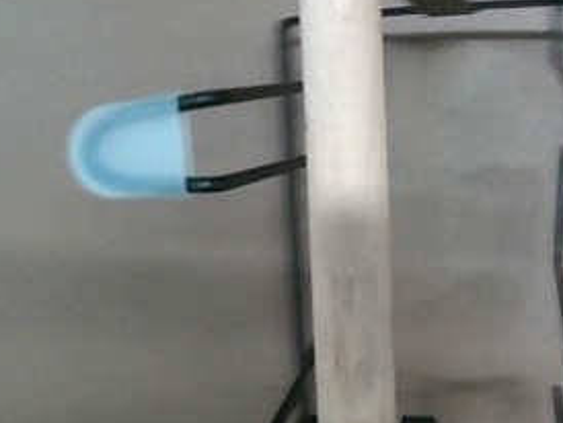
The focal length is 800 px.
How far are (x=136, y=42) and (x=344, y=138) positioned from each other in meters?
0.24

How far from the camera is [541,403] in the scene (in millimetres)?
319

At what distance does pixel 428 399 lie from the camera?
32.9cm

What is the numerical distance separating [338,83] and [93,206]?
0.24m

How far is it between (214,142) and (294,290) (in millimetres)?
70

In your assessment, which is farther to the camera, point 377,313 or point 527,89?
point 527,89

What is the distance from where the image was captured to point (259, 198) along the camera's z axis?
1.114 feet

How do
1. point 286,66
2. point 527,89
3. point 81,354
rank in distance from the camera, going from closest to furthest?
point 527,89 < point 286,66 < point 81,354

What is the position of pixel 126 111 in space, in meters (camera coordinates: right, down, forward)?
(-0.030, -0.020, 0.162)

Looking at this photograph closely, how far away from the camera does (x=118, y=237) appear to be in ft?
1.16

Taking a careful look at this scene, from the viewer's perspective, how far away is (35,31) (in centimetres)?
35.6

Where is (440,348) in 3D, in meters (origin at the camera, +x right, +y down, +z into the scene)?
(0.066, 0.056, 0.327)

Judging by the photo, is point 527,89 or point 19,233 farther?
point 19,233

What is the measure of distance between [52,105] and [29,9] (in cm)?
4.2

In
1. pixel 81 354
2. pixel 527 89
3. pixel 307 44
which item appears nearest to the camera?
pixel 307 44

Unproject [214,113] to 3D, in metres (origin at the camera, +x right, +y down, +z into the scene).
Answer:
(-0.027, -0.041, 0.341)

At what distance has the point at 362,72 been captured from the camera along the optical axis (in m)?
0.13

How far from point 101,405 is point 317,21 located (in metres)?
0.27

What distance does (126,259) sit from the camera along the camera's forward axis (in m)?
0.35

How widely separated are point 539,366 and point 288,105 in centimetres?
15.0

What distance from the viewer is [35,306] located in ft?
1.19

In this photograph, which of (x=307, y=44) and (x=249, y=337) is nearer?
(x=307, y=44)

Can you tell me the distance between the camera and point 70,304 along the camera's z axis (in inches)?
14.14
